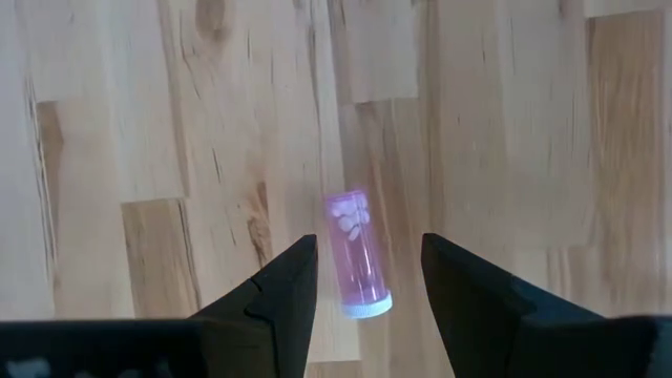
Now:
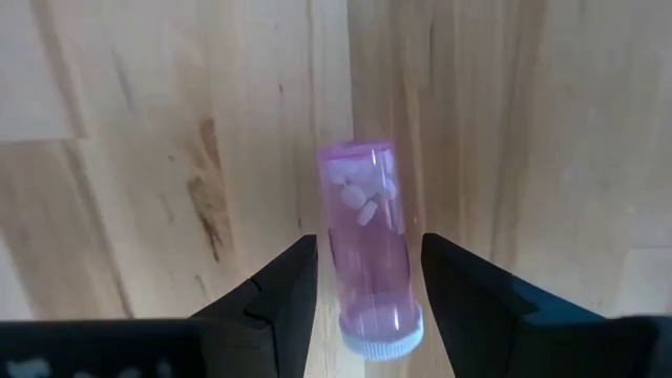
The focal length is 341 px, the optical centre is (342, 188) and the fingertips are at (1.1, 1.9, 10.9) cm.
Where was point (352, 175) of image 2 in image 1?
[344, 210]
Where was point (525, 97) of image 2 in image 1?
[438, 163]
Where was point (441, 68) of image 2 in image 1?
[390, 151]
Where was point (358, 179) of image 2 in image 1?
[348, 212]
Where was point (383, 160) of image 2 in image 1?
[360, 199]
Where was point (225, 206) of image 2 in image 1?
[269, 234]
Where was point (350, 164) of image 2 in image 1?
[342, 203]
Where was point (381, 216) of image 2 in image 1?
[363, 233]
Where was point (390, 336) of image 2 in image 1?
[371, 302]
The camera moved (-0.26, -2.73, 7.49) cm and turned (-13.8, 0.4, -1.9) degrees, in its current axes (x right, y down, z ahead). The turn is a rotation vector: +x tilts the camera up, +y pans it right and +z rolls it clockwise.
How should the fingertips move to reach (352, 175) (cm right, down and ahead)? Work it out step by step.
In image 1: (344, 210)
Lens distortion: small
With the camera's turn undone = (344, 210) rotated by (13.8, -0.4, 1.9) degrees = (342, 127)
Parallax in y = 127 - 175 = -48 px
Pixels from centre = 127 - 188 = -61 px
Depth = (focal length · move down - pixels from centre · move ahead) / parallax = (341 · (-2.73) - (-61) · 7.49) / (-48) = (-930.93 - (-456.89)) / (-48) = -474.04 / (-48) = 9.9 cm
Right of the camera = (x - centre x) · depth / focal length = (352 - 342) · 9.9 / 341 = 0.3 cm
Down from the camera = (y - centre y) · depth / focal length = (175 - 188) · 9.9 / 341 = -0.4 cm
Offset = (right, down, depth) - fingertips = (0.3, -0.4, 9.9) - (1.1, 1.9, 10.9) = (-0.8, -2.3, -1.0) cm
Between the fingers? no
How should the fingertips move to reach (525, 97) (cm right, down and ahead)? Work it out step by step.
In image 1: (438, 163)
Lens distortion: small
With the camera's turn undone = (438, 163) rotated by (13.8, -0.4, 1.9) degrees = (442, 81)
Parallax in x = 442 - 525 = -83 px
Pixels from centre = 442 - 342 = 100 px
Depth = (focal length · move right - pixels from centre · move ahead) / parallax = (341 · (-0.26) - 100 · 7.49) / (-83) = (-88.66 - 749) / (-83) = -837.66 / (-83) = 10.1 cm
Right of the camera = (x - centre x) · depth / focal length = (525 - 342) · 10.1 / 341 = 5.4 cm
Down from the camera = (y - centre y) · depth / focal length = (97 - 188) · 10.1 / 341 = -2.7 cm
Offset = (right, down, depth) - fingertips = (5.4, -2.7, 10.1) - (1.1, 1.9, 10.9) = (4.3, -4.6, -0.8) cm
Between the fingers? no
